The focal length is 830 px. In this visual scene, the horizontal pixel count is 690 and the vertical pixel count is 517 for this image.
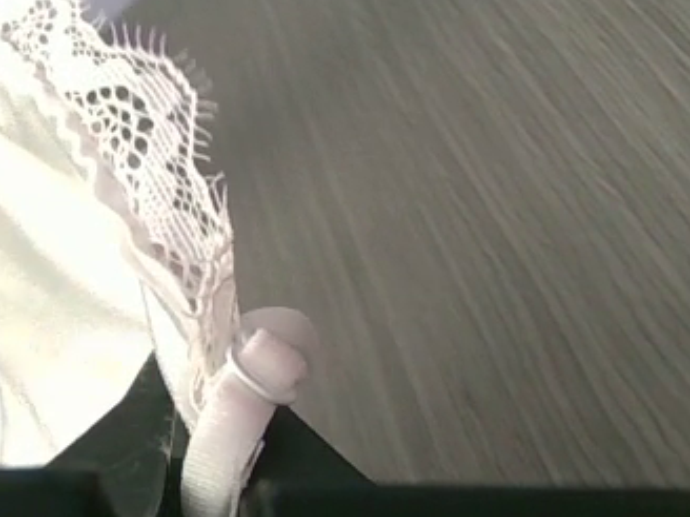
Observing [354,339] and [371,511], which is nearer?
[371,511]

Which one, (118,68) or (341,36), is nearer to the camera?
(118,68)

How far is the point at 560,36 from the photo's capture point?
0.279 meters

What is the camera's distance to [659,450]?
20.4cm

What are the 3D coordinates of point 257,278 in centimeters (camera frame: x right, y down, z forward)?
(-3.4, 0.8, 31.1)

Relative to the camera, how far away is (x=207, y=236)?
0.103 meters

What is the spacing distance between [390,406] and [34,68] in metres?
0.161

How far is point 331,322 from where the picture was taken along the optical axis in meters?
0.280

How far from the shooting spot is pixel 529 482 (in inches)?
8.59

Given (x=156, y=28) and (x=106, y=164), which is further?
(x=156, y=28)

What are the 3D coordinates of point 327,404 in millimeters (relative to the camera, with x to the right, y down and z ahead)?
(-6, 47, 265)

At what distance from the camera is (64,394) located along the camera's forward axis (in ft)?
0.515

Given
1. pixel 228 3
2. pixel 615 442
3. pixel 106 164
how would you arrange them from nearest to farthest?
pixel 106 164
pixel 615 442
pixel 228 3

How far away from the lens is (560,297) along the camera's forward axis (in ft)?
0.776

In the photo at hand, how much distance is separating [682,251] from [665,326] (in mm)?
21

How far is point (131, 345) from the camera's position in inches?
5.41

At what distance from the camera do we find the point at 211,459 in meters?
0.082

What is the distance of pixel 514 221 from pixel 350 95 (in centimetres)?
10.1

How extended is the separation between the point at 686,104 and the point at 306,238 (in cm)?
13.0

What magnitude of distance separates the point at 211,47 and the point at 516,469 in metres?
0.268

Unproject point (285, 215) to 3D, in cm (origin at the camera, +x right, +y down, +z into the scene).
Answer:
(-2.4, -1.7, 31.7)

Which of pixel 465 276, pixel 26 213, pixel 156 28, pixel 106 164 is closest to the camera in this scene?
pixel 106 164
